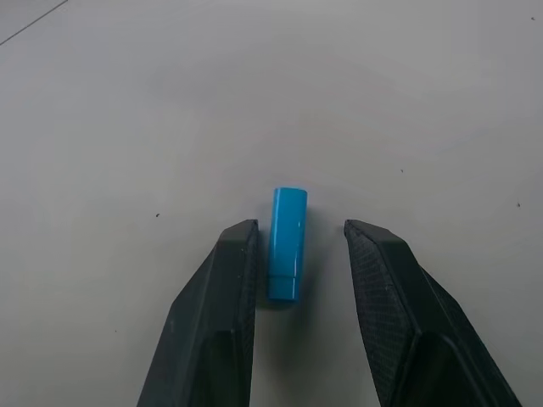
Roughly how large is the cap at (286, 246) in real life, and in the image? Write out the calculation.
Actual size ≈ 3.1 cm
Endpoints: (282, 302), (291, 187)
Size in pixels = √((291 - 282)² + (302 - 187)²) = 115 px
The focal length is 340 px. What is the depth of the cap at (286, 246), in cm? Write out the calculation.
Depth = focal length × actual size / size in pixels = 340 × 3.1 / 115 = 9.2 cm
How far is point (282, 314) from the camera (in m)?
0.09
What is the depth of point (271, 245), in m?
0.09
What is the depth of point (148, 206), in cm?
10.4
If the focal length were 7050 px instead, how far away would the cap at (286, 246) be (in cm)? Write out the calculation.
Depth = focal length × actual size / size in pixels = 7050 × 3.1 / 115 = 190.0 cm
